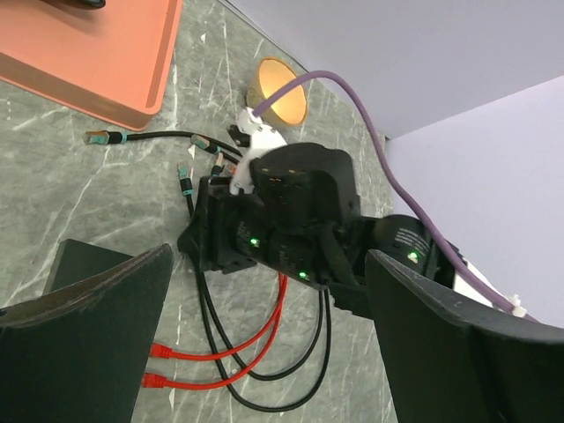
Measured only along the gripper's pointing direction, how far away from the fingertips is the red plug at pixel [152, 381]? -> 0.7 centimeters
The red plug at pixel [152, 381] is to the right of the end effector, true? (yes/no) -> no
